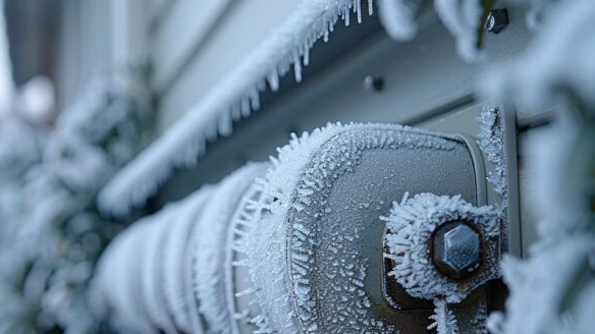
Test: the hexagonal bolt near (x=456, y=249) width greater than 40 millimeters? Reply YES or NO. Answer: NO
